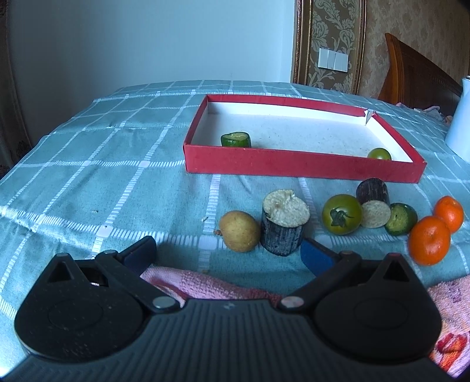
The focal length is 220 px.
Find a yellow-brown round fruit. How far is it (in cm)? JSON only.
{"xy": [239, 235], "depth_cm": 14.0}
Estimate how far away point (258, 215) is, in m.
0.18
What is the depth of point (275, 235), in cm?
14.2
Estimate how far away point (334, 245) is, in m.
0.15
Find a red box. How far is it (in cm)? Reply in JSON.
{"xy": [302, 169], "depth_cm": 21.5}
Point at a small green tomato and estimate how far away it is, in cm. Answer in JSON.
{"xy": [379, 154], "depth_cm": 21.5}
